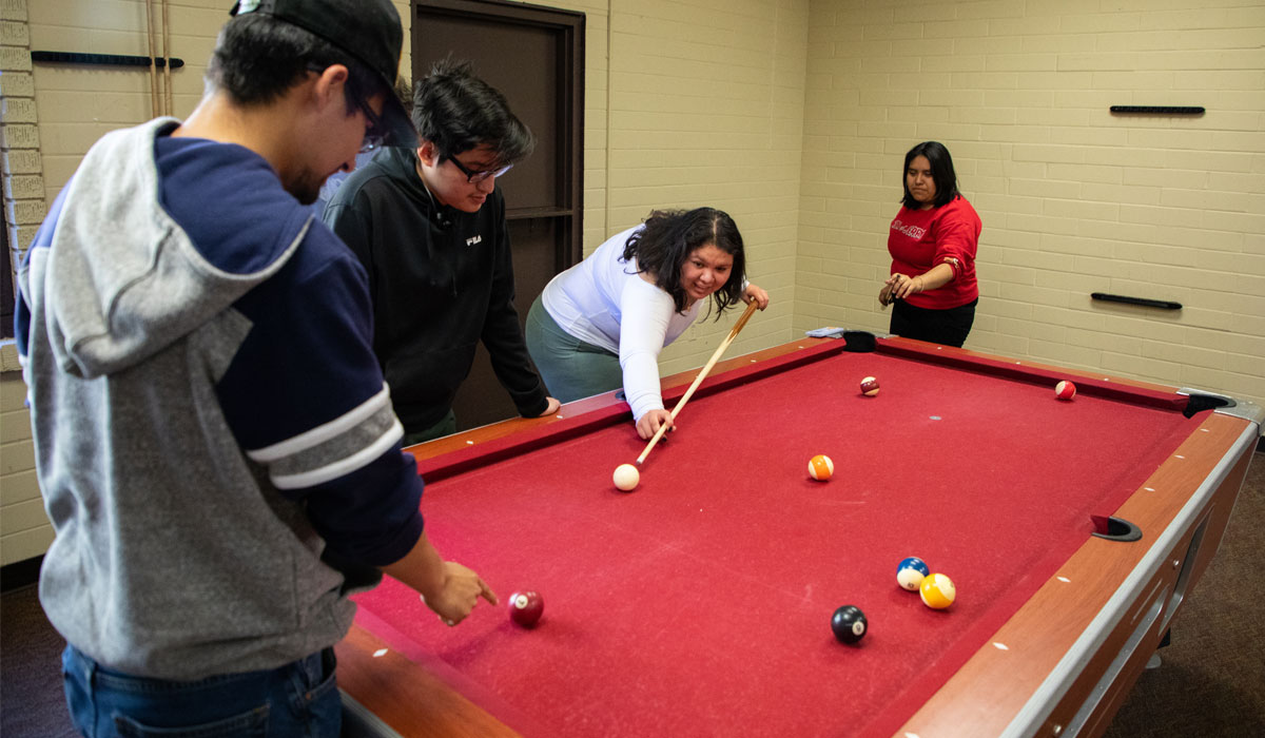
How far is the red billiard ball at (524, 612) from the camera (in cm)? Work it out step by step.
Edge pixels: (526, 591), (526, 629)
True size ≈ 5.8 cm
Size in the image = 629 − 591 = 38 px
Focal length ≈ 900 px
Distance = focal length × true size ÷ size in the image = 900 × 5.8 ÷ 38 = 137.4 cm
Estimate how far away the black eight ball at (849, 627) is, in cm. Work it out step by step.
Edge pixels: (849, 604), (849, 645)
True size ≈ 6.2 cm
Size in the image = 645 − 604 = 41 px
Distance = focal length × true size ÷ size in the image = 900 × 6.2 ÷ 41 = 136.1 cm
